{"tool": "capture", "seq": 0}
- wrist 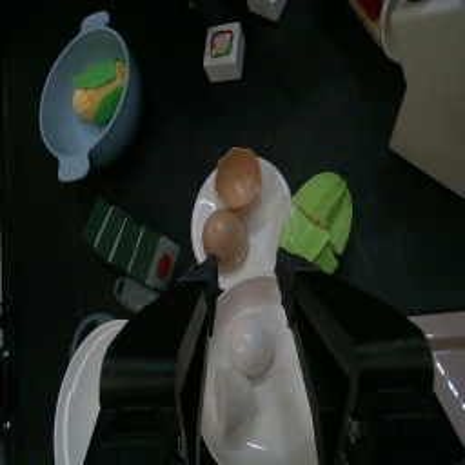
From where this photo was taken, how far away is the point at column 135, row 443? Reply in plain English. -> That's 6.5 cm.
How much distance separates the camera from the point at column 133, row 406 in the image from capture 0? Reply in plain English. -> The depth is 7.0 cm.
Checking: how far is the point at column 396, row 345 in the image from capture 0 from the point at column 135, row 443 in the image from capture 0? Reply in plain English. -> Straight line: 6.6 cm.
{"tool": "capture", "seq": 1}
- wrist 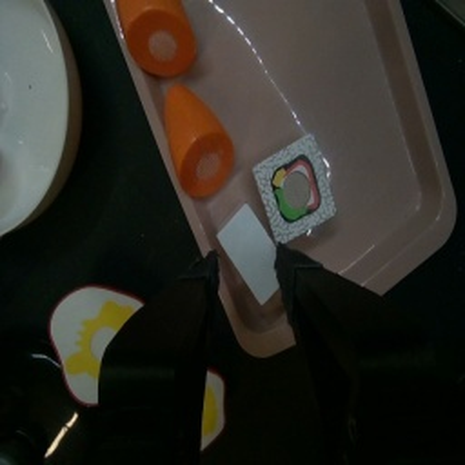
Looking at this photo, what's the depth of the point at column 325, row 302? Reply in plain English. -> Depth: 9.3 cm.
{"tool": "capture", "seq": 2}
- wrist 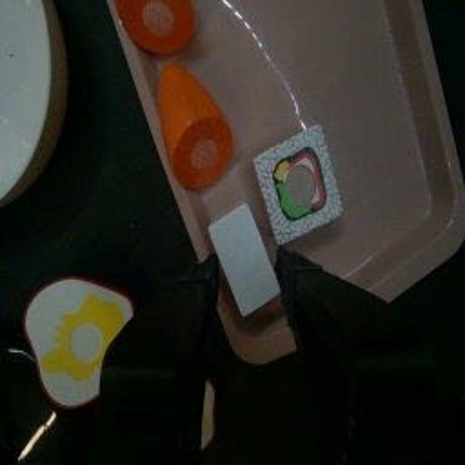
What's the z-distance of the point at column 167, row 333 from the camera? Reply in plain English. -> It's roughly 8.0 cm from the lens.
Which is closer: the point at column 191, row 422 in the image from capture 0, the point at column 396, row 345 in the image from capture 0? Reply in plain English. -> That would be the point at column 396, row 345 in the image from capture 0.
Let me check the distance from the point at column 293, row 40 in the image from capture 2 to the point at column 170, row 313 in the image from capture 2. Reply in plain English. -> Roughly 15.5 cm.
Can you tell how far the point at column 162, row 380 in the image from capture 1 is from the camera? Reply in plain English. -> About 7.0 cm from the camera.
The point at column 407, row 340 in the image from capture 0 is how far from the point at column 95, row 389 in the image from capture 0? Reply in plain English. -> Close to 32.2 cm.
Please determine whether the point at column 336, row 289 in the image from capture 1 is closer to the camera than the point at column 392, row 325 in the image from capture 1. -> No
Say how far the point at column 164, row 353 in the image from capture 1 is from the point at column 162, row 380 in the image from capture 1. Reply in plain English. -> Somewhere around 0.5 cm.
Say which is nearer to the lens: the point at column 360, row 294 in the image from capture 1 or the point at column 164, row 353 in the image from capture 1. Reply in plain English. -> The point at column 164, row 353 in the image from capture 1, by the look of it.
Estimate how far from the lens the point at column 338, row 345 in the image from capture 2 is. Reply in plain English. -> 8.0 cm from the camera.
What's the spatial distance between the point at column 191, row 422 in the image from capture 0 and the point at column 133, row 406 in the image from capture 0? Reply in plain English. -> My estimate is 3.5 cm.
